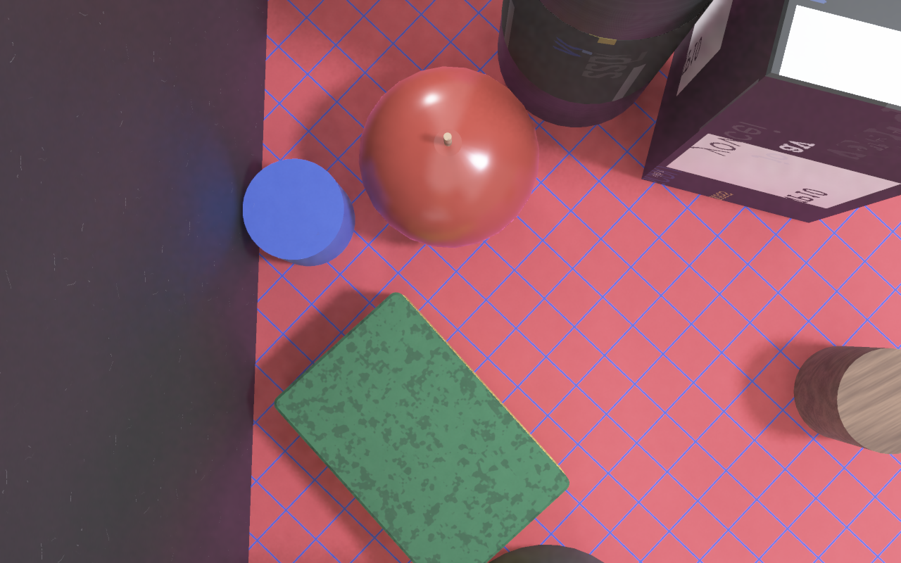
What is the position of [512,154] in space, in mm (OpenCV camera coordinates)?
(20, -42, 327)

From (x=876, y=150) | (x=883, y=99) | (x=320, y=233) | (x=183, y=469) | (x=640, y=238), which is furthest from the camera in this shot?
(x=640, y=238)

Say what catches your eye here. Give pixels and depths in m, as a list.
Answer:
- sponge [421,439]: 0.343 m

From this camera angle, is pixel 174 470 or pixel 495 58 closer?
pixel 174 470

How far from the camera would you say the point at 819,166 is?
0.948ft

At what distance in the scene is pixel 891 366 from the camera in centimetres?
33.1

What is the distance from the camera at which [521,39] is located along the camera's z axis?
310mm

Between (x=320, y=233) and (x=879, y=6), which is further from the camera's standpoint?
(x=320, y=233)

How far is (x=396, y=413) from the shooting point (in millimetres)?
343

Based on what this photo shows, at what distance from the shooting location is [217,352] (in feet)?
1.044

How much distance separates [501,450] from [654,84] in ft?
0.493

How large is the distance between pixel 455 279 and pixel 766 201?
0.381 feet

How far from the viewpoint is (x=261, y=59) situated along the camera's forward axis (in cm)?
37.4

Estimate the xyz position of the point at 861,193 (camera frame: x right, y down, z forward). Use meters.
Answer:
(0.126, -0.027, 0.308)

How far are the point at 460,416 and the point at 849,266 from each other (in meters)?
0.159

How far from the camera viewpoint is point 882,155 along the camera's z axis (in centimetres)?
26.1

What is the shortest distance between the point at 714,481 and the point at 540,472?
7.5 cm

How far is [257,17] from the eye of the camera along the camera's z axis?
36.5 centimetres
